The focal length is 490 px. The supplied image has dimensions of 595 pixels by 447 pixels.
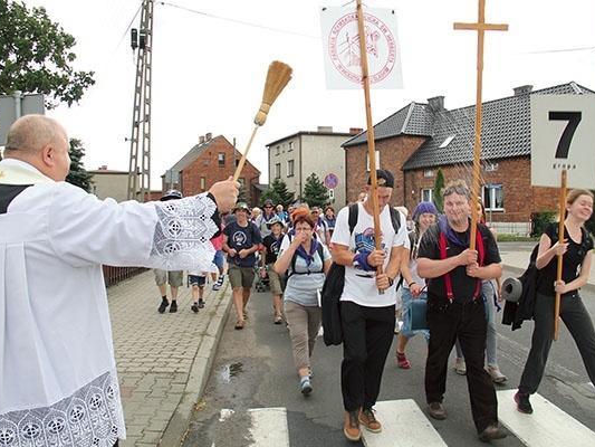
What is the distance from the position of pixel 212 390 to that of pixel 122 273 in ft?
26.6

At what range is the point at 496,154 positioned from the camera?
28513 mm

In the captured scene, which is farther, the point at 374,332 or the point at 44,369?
the point at 374,332

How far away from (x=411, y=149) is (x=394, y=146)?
1.29 m

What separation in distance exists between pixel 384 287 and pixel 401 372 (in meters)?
2.20

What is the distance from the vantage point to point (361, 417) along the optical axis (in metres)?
4.08

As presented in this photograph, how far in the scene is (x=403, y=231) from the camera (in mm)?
4206

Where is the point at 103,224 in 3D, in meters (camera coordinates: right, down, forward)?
(-0.68, 0.00, 1.73)

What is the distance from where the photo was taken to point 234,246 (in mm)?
7959

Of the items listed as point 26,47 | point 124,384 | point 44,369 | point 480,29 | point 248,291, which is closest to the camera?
point 44,369

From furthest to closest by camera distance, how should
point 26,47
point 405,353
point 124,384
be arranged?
1. point 26,47
2. point 405,353
3. point 124,384

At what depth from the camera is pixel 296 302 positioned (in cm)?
522

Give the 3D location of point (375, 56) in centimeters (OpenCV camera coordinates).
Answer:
(58, -124, 367)

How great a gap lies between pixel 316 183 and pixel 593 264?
30109mm

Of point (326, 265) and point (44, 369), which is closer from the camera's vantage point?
point (44, 369)

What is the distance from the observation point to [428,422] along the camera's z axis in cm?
412

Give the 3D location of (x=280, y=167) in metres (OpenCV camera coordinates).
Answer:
(-1.83, -6.16, 54.01)

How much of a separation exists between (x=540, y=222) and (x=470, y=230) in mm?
24985

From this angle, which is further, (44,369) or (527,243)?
(527,243)

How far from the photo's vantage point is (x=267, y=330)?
7.62m

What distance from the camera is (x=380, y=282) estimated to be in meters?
3.68

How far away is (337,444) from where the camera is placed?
150 inches

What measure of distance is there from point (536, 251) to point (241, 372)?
3.36 meters
